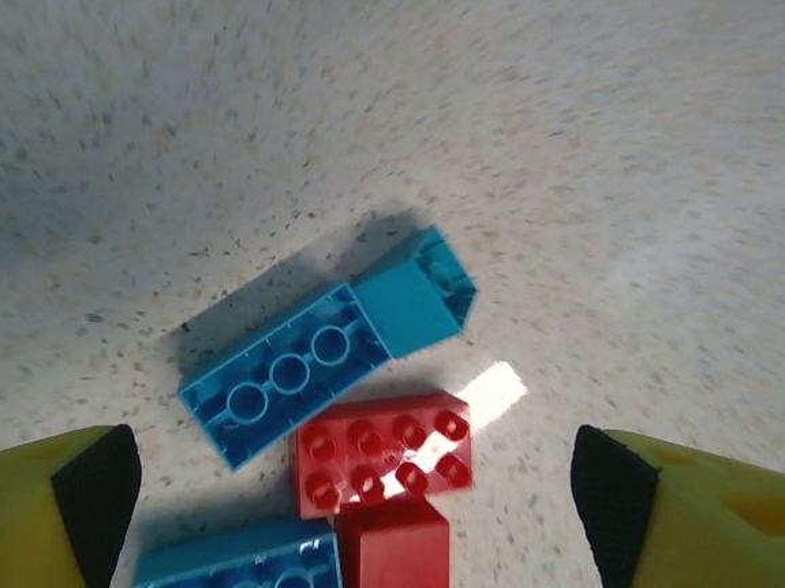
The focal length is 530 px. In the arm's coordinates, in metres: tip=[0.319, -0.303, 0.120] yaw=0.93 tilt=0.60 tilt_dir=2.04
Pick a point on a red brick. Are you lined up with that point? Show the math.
Red brick: at (384, 452)
Going straight down, the gripper lands at: (282, 380)
Gap right in the picture ≈ 0.036 m
Gap up in the picture ≈ -0.026 m
Picture right, in the arm's axes = (cos(yaw), sin(yaw)) = (cos(0.93), sin(0.93)) = (0.598, 0.802)
Picture up, in the arm's axes = (-sin(yaw), cos(yaw)) = (-0.802, 0.598)
Move = gap right × picture right + gap up × picture up = 0.036 × (0.598, 0.802) + (-0.026) × (-0.802, 0.598) = (0.042, 0.013) m
New position = tip + move = (0.319, -0.303) + (0.042, 0.013) = (0.361, -0.290) m
Length of the move = √(0.042² + 0.013²) = 0.044 m
Lined up (within 0.02 m)? 0.044 ≥ 0.02, so no
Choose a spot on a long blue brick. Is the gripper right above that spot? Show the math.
Long blue brick: at (288, 377)
Going straight down, the gripper lands at: (282, 380)
Gap right in the picture ≈ 0.002 m
Gap up in the picture ≈ 0.002 m
Picture right, in the arm's axes = (cos(yaw), sin(yaw)) = (cos(0.93), sin(0.93)) = (0.598, 0.802)
Picture up, in the arm's axes = (-sin(yaw), cos(yaw)) = (-0.802, 0.598)
Move = gap right × picture right + gap up × picture up = 0.002 × (0.598, 0.802) + 0.002 × (-0.802, 0.598) = (0.000, 0.003) m
New position = tip + move = (0.319, -0.303) + (0.000, 0.003) = (0.319, -0.300) m
Length of the move = √(0.000² + 0.003²) = 0.003 m
Lined up (within 0.02 m)? 0.003 < 0.02, so yes
